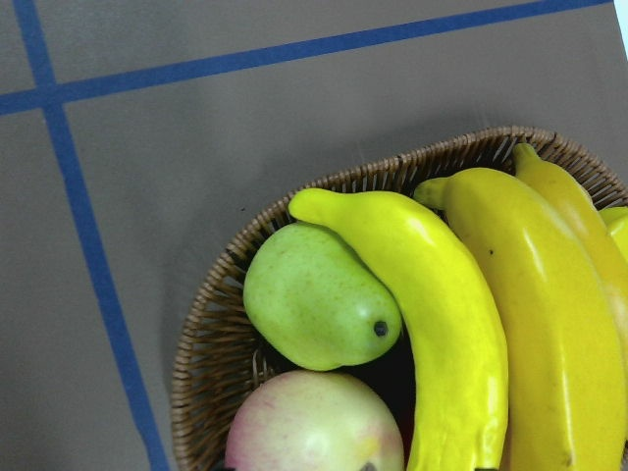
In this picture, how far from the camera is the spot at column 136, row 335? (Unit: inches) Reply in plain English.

The spot at column 136, row 335 is at a depth of 9.3 in.

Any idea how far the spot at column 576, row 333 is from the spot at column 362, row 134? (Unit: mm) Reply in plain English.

The segment joining the spot at column 576, row 333 and the spot at column 362, row 134 has a length of 165 mm.

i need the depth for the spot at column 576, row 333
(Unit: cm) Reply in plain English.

The estimated depth of the spot at column 576, row 333 from the camera is 16.1 cm.

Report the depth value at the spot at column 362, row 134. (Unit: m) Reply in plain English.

The estimated depth of the spot at column 362, row 134 from the camera is 0.279 m.

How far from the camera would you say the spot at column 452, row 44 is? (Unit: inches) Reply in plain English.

Along the camera's viewing axis, the spot at column 452, row 44 is 11.8 in out.

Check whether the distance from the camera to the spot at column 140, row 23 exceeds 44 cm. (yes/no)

no

